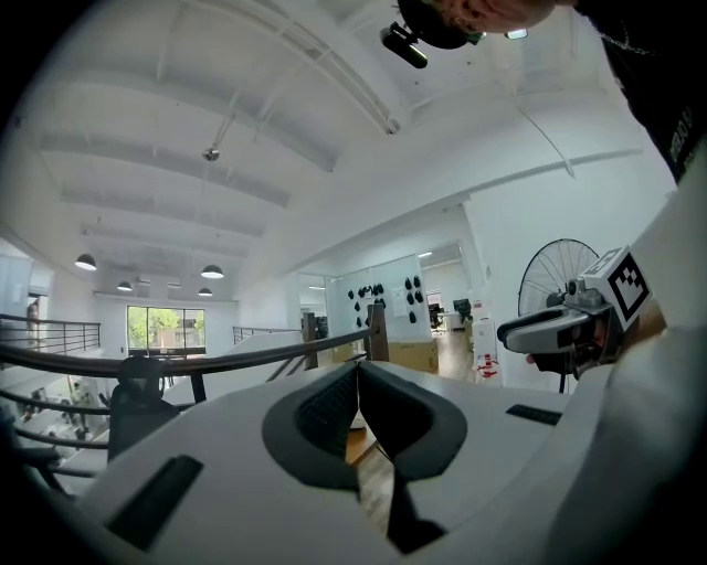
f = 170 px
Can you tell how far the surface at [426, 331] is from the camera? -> 10.4 ft.
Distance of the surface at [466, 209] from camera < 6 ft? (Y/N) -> N.
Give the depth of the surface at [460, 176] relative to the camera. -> 4.1 ft.
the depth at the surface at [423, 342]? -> 9.1 ft.
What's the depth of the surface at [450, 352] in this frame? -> 11.1 ft.
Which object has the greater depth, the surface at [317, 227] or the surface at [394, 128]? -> The surface at [317, 227].
